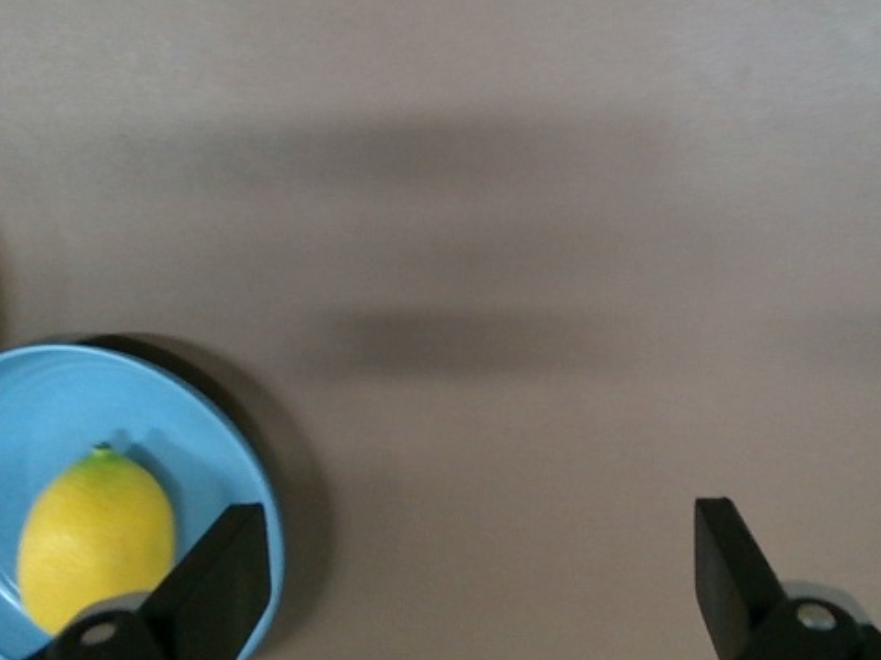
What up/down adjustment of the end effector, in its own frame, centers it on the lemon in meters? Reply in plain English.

The gripper's vertical error to the lemon, expressed in its own frame, is 0.090 metres down.

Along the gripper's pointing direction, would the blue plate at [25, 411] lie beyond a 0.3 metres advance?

Nope

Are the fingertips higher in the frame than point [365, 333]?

Nope.

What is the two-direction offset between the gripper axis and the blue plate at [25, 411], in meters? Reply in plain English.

The alignment correction needed for the blue plate at [25, 411] in the tool frame is 0.250 metres left and 0.051 metres down.

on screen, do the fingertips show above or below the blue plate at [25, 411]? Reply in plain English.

In the picture, the fingertips are below the blue plate at [25, 411].

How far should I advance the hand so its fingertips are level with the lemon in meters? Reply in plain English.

Counting only the direction the gripper points, the lemon is ahead of the jaw tips by 0.156 metres.

